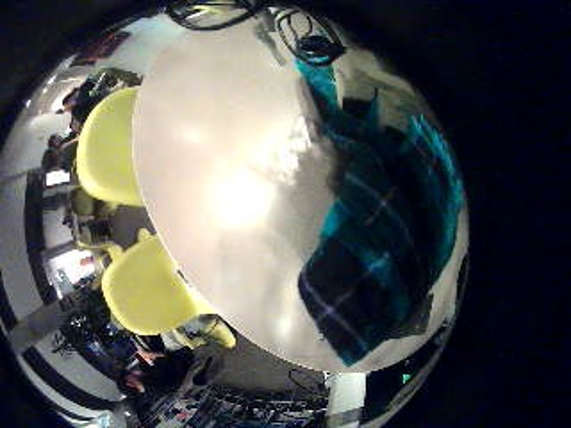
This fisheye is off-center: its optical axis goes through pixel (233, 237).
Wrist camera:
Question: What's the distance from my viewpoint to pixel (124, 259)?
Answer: It's about 0.459 m away.

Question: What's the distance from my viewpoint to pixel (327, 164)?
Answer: It's about 0.076 m away.

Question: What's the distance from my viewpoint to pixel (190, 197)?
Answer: It's about 0.137 m away.

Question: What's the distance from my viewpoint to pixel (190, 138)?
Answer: It's about 0.118 m away.

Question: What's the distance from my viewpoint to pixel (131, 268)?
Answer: It's about 0.490 m away.

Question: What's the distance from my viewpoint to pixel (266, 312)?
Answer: It's about 0.133 m away.

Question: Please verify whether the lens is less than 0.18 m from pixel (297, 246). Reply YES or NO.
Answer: YES

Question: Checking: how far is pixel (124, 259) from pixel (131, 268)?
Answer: Best guess: 0.054 m.

